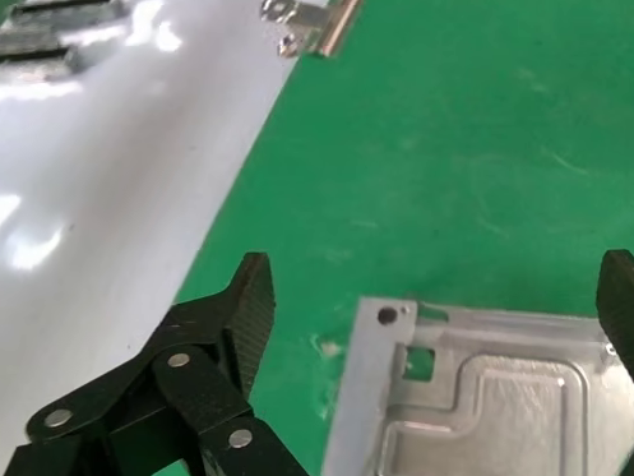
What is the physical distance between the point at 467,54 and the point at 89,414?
0.890ft

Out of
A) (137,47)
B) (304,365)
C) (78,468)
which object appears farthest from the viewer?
(137,47)

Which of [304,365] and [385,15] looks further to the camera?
[385,15]

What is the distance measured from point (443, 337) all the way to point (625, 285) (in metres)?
0.095

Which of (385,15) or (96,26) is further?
(96,26)

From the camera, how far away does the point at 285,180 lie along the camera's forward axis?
28.9cm

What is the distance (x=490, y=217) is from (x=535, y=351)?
0.222 feet

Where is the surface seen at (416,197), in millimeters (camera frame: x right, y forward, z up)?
(48, 262, 20)

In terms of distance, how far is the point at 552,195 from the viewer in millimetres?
241

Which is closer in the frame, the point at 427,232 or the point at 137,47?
the point at 427,232

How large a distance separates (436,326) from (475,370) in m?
0.024

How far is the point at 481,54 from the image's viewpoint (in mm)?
301

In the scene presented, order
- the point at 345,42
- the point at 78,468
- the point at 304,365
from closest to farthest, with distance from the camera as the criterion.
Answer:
the point at 78,468 → the point at 304,365 → the point at 345,42

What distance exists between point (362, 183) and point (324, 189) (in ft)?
0.064

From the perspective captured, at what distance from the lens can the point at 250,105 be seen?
0.432 metres

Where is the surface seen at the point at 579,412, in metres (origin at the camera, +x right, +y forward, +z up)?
(0.094, 0.187, -0.063)

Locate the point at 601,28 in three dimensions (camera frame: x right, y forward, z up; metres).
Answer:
(0.158, 0.288, 0.117)

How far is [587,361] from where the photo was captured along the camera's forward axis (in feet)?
0.639

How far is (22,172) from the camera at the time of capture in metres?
0.448

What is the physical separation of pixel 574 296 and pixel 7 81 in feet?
1.621

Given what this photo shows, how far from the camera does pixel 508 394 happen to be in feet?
0.650

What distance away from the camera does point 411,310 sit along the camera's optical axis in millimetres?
228

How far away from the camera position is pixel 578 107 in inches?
10.39
